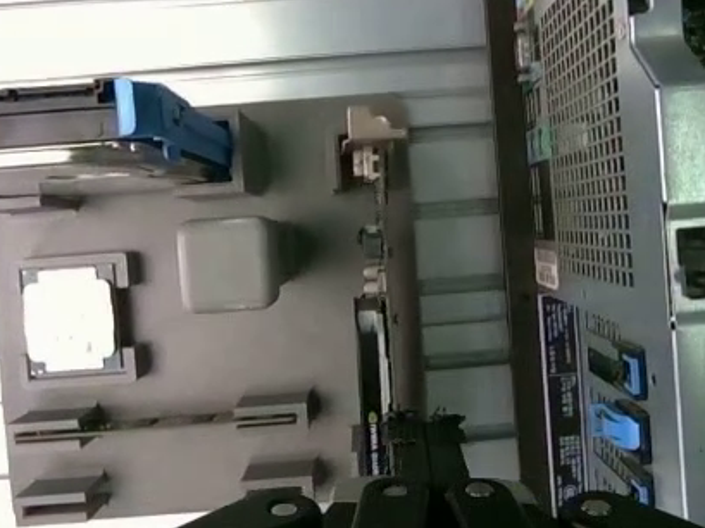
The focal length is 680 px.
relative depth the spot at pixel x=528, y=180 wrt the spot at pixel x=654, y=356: 13 cm
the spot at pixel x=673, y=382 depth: 19 cm
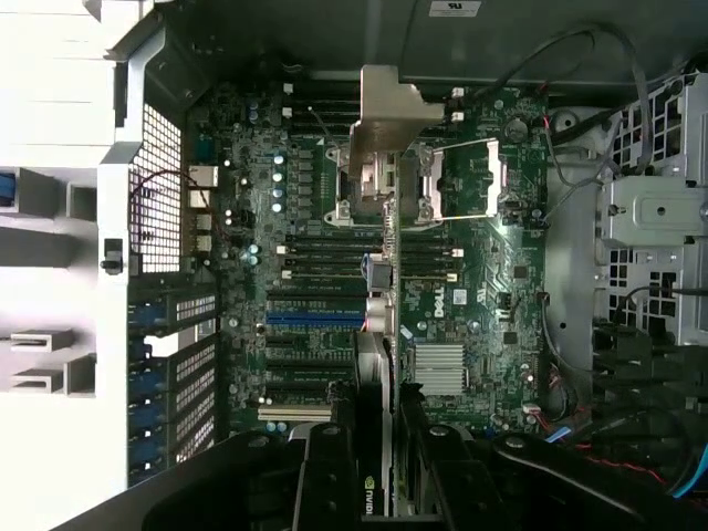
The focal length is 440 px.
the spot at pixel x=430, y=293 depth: 38 cm
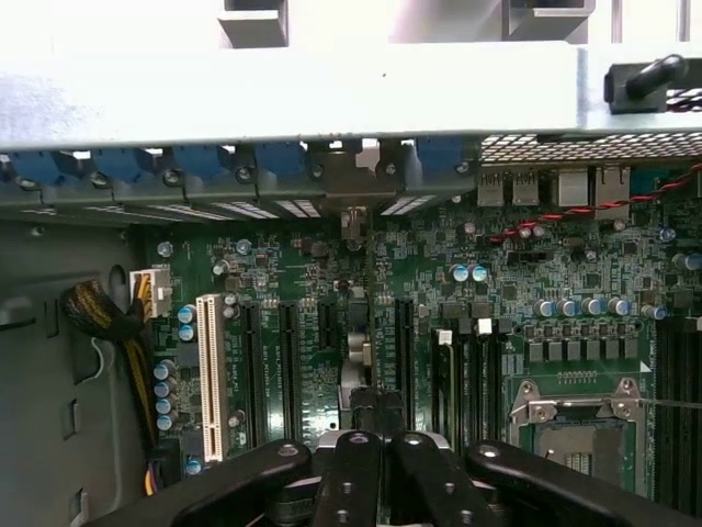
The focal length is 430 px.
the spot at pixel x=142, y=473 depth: 23 cm
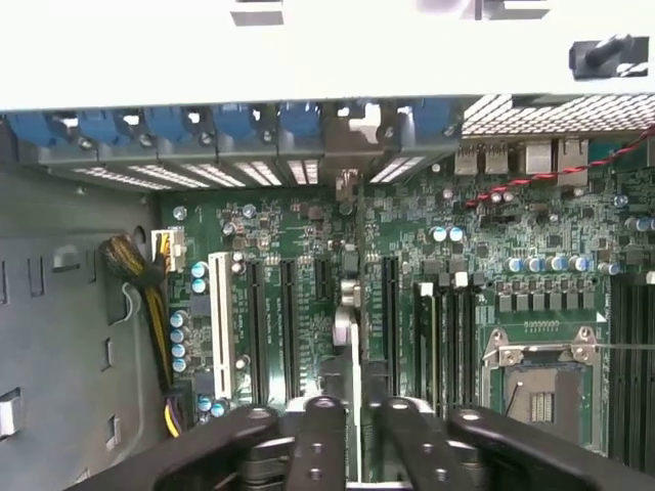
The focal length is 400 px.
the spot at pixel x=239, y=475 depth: 9 cm
